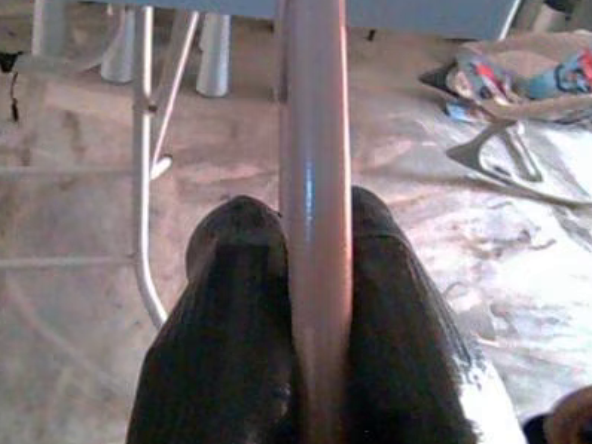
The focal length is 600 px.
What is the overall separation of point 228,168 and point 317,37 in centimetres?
125.0

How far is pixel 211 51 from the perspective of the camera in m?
1.44

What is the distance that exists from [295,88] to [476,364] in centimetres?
3.6

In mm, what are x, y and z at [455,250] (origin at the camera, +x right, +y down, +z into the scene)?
(334, 57, 1312)

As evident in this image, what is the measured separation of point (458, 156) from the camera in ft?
4.88

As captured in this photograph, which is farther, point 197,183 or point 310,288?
point 197,183

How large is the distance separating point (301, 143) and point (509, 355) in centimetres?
115.6

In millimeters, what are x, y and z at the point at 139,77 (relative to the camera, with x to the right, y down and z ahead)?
(-214, -197, 801)

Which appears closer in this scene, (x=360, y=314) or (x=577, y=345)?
(x=360, y=314)

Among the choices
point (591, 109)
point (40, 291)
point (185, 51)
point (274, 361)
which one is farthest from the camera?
point (591, 109)

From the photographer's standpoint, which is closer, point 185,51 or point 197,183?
point 185,51

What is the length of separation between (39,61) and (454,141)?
1.16 meters

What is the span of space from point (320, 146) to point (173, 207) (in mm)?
1145

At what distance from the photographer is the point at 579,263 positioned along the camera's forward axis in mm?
1381

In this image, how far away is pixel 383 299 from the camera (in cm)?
6.6

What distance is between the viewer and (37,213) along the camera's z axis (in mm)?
1086

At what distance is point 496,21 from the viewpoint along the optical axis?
0.40 meters

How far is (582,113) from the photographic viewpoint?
143.6cm

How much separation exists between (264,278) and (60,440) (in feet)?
2.86

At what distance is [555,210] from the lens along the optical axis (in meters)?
1.51

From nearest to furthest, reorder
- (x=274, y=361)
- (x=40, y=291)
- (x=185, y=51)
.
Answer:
(x=274, y=361) → (x=185, y=51) → (x=40, y=291)

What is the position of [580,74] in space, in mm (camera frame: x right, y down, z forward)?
(743, -388, 1620)

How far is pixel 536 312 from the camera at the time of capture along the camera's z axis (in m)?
1.24
